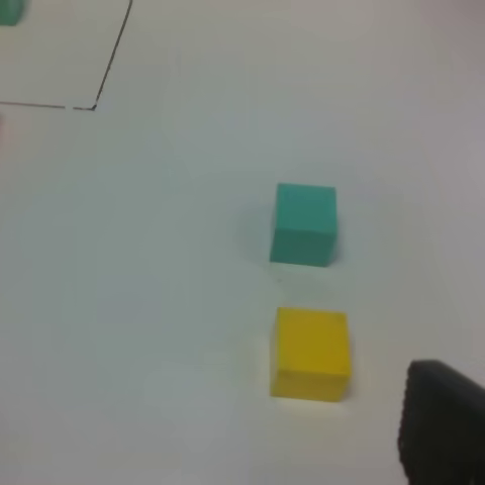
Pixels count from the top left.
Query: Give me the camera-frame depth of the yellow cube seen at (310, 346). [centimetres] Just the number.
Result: 34.9
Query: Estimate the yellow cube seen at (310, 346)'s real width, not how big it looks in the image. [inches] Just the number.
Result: 1.7
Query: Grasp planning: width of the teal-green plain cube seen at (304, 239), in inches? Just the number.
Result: 1.5
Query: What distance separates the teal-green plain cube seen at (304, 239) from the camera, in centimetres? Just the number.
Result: 40.8
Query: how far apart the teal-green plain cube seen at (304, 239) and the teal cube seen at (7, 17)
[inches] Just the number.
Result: 15.2
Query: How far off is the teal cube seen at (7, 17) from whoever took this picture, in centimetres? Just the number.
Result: 60.9
